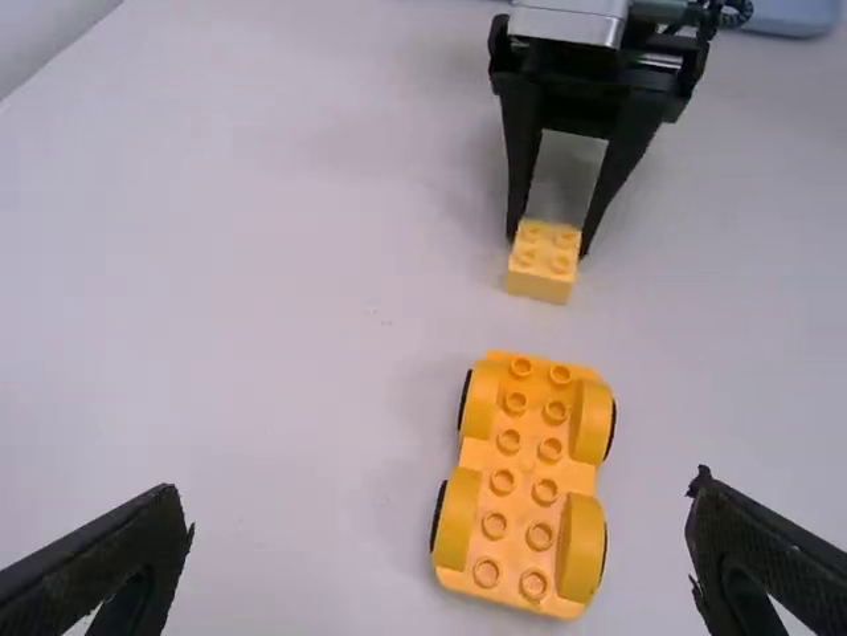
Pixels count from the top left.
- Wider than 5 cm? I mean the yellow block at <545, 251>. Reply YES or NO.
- NO
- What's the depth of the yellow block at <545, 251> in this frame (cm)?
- approximately 25.6 cm
